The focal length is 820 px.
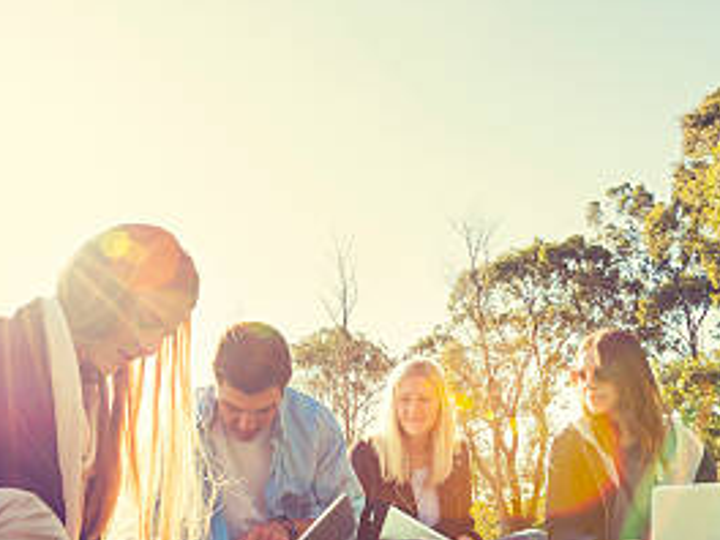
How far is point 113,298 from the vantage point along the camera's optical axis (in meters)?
3.06

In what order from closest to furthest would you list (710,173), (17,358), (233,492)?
(17,358)
(233,492)
(710,173)

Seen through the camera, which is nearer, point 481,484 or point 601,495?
point 601,495

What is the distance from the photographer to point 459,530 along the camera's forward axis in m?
5.85

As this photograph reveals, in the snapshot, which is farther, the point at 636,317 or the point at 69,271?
the point at 636,317

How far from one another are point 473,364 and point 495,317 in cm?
164

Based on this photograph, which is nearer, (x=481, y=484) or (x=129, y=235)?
(x=129, y=235)

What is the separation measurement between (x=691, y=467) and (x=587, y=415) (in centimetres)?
77

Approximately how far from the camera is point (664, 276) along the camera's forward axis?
25.9 meters

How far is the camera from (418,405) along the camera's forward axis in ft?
19.5

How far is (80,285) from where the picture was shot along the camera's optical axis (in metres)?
3.09

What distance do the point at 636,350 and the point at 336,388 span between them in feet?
74.7

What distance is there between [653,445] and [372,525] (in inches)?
77.2

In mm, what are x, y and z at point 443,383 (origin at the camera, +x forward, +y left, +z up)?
(6120, -631, -873)

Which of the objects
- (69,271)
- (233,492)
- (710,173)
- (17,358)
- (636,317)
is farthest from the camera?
(636,317)

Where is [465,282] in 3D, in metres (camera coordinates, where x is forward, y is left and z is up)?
(25.49, -3.27, -0.47)

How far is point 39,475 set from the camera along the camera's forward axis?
2445 millimetres

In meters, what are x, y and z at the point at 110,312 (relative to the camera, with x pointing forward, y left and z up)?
(3.06, 0.93, -0.17)

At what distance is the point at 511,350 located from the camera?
83.8 ft

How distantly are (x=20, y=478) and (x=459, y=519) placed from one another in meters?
4.11

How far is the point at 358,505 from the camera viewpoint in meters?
4.85

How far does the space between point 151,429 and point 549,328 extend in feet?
77.5

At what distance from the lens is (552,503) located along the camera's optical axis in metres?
5.23
